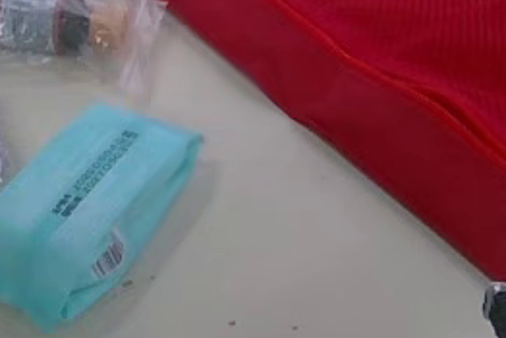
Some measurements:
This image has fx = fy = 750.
What distance separates the tissue pack from the camera? (in centimeters) -> 25
How much is the width of the tissue pack? (in centimeters) -> 5
